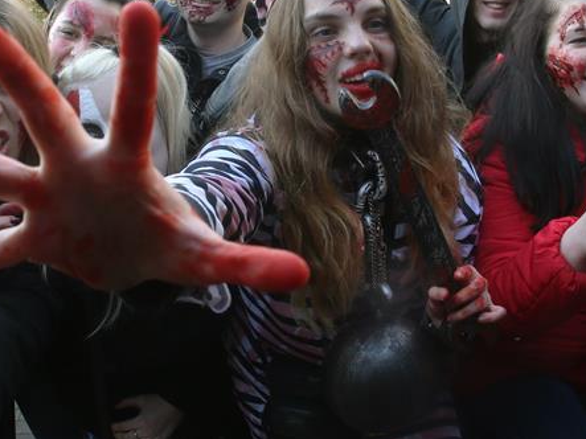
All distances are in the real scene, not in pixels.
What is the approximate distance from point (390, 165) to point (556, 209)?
23.4 inches

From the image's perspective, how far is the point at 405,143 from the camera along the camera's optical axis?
195 cm

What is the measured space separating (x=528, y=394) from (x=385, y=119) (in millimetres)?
895

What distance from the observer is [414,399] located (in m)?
1.77

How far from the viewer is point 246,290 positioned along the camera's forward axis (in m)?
2.10

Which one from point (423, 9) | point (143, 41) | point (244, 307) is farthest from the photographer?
point (423, 9)

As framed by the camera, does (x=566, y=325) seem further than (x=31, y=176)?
Yes

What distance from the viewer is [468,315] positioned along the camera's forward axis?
5.87 ft

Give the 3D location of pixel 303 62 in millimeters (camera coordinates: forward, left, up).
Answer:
(1944, -27, 391)

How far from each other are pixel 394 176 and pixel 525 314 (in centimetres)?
50

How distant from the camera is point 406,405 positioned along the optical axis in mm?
1761

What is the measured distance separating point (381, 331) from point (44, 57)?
1.28 metres

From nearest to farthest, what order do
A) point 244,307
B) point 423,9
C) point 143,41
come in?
point 143,41, point 244,307, point 423,9

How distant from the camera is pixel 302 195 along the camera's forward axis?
184cm

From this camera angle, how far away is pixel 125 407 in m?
2.07

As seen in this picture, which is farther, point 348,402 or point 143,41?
point 348,402

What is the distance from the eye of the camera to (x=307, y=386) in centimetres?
197

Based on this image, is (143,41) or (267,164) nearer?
(143,41)

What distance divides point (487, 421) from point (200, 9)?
1812 mm

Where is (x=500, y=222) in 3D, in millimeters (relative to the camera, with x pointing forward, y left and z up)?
(2173, -579, -9)

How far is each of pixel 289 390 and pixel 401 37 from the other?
0.94 m

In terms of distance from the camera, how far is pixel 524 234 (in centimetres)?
214

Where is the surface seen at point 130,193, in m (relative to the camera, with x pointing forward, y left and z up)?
(1.06, 0.22, 0.03)
